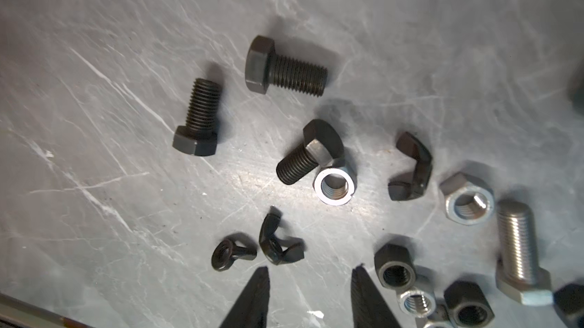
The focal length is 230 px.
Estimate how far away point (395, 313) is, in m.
0.176
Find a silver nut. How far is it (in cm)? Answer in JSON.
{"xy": [466, 193], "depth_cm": 13.5}
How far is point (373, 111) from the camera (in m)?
0.133
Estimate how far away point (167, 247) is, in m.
0.197
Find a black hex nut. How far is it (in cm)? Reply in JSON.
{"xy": [466, 303], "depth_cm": 14.5}
